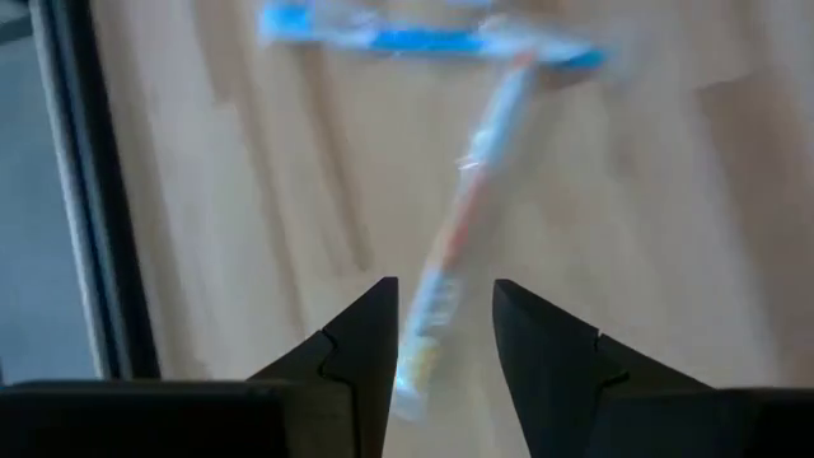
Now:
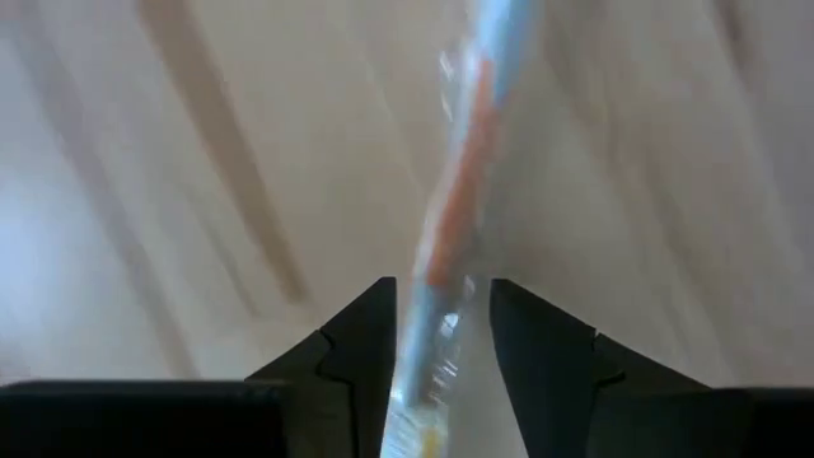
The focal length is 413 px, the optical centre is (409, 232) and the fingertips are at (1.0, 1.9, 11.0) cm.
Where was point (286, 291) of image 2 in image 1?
[359, 264]
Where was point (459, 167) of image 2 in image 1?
[463, 208]
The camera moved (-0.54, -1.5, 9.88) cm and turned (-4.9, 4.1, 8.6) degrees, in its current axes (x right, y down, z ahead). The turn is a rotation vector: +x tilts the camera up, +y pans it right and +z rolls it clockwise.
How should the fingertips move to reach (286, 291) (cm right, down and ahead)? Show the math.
In image 1: (359, 264)
Lens distortion: small
With the camera's turn undone = (359, 264) rotated by (4.9, -4.1, -8.6) degrees = (332, 238)
Shift in y = 238 - 291 = -53 px
Pixels from centre = 238 - 232 = 6 px
Depth = (focal length · move down - pixels from centre · move ahead) / shift = (413 · (-1.5) - 6 · 9.88) / (-53) = (-619.5 - 59.28) / (-53) = -678.78 / (-53) = 12.8 cm
Right of the camera = (x - centre x) · depth / focal length = (286 - 409) · 12.8 / 413 = -3.8 cm
Down from the camera = (y - centre y) · depth / focal length = (291 - 232) · 12.8 / 413 = 1.8 cm
From the fingertips = (right, down, depth) - fingertips = (-3.8, 1.8, 12.8) - (1.0, 1.9, 11.0) = (-4.8, -0.1, 1.8) cm
Would closing now pinch that exact spot? no
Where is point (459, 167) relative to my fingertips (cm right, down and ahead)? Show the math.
In image 1: (463, 208)
Lens distortion: small
With the camera's turn undone = (463, 208) rotated by (4.9, -4.1, -8.6) degrees = (427, 167)
Shift in x = 427 - 459 = -32 px
Pixels from centre = 427 - 409 = 18 px
Depth = (focal length · move right - pixels from centre · move ahead) / shift = (413 · (-0.54) - 18 · 9.88) / (-32) = (-223.02 - 177.84) / (-32) = -400.86 / (-32) = 12.5 cm
Right of the camera = (x - centre x) · depth / focal length = (459 - 409) · 12.5 / 413 = 1.5 cm
Down from the camera = (y - centre y) · depth / focal length = (167 - 232) · 12.5 / 413 = -2.0 cm
From the fingertips = (right, down, depth) - fingertips = (1.5, -2.0, 12.5) - (1.0, 1.9, 11.0) = (0.5, -3.9, 1.5) cm
Would closing now pinch that exact spot? no
